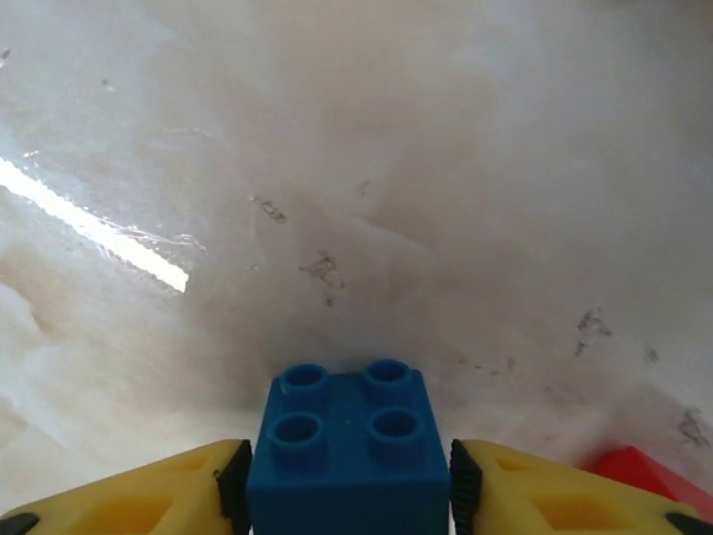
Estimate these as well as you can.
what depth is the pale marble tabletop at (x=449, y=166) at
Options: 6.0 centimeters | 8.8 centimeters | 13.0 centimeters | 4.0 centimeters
8.8 centimeters
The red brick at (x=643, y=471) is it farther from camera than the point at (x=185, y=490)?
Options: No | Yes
Yes
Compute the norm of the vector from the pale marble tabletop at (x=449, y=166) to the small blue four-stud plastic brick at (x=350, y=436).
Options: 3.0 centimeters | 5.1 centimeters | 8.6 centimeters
5.1 centimeters
